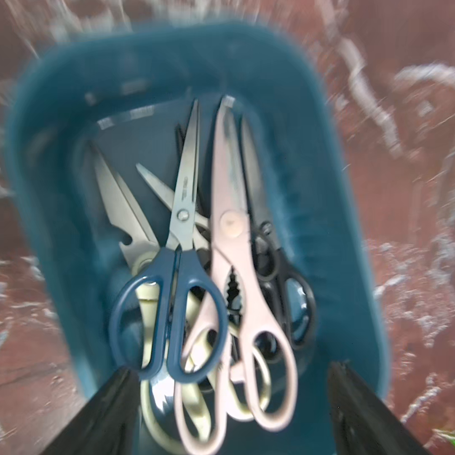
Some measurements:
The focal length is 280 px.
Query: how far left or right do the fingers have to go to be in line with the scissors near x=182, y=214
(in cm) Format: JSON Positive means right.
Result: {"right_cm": -3.3}
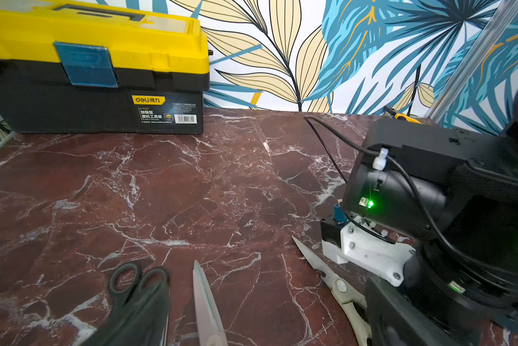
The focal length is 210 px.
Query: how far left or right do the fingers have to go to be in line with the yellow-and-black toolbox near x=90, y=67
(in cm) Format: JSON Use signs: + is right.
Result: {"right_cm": -27.0}
